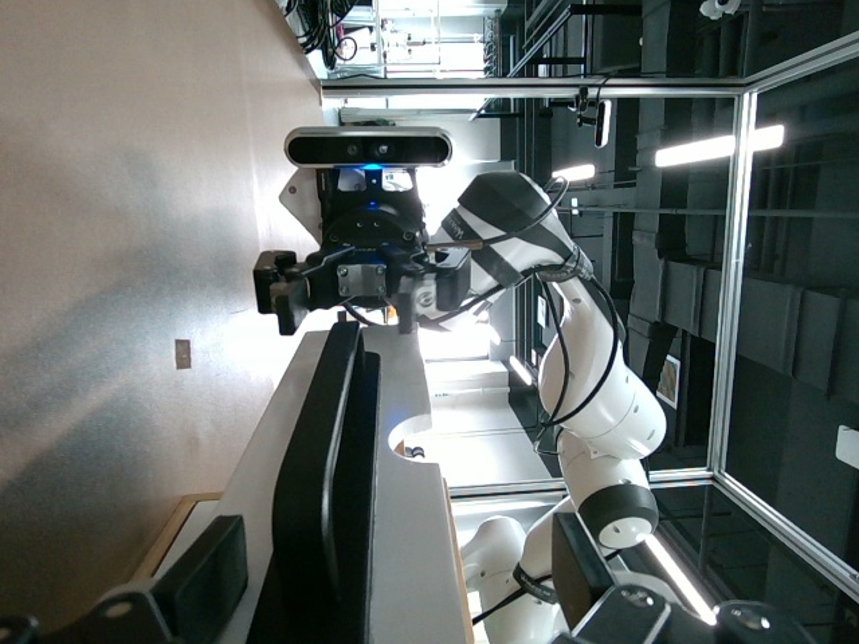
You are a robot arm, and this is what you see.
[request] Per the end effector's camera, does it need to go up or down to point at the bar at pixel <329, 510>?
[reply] up
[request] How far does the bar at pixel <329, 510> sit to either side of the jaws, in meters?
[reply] left 0.018
